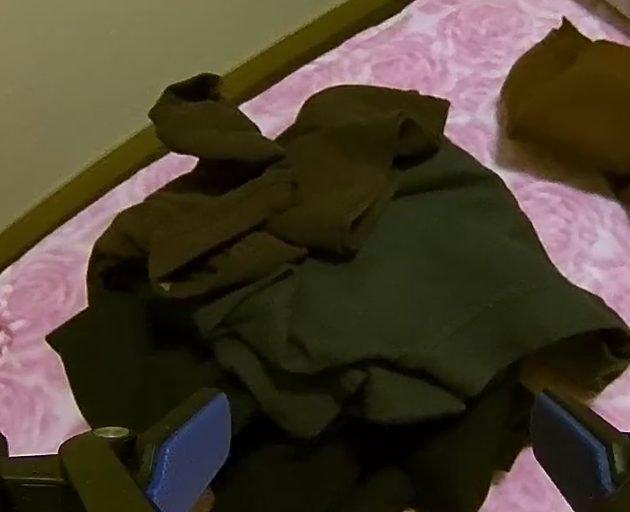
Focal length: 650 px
Input: Find the real distance, not the image one, between the surface at (360, 68) and the surface at (156, 368). Use meters.
Output: My estimate is 0.489 m.
Input: how far away is the surface at (547, 183) from the camera in this shot
Use meters.
Output: About 0.617 m from the camera.
Input: Kindly provide the distance between the surface at (149, 27) and the surface at (242, 132). Use meters.
Output: About 1.214 m.
Input: Compare the surface at (156, 368) with the surface at (339, 99): which one is closer to the camera?
Output: The surface at (156, 368) is closer.
